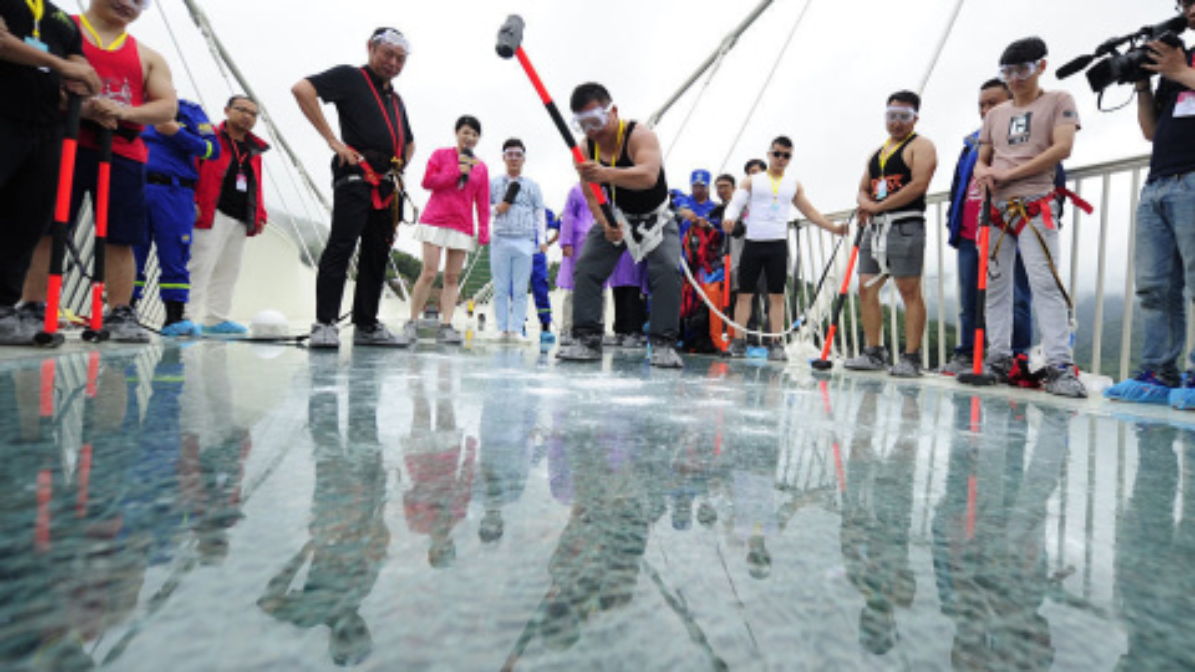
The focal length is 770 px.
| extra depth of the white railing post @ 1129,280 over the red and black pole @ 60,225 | 1.12 m. |
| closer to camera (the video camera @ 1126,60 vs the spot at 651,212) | The video camera @ 1126,60. |
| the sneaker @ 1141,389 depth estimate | 3.20 m. |
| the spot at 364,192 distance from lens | 3.91 m. |
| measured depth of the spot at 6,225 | 2.82 m. |
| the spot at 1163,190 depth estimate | 3.23 m. |
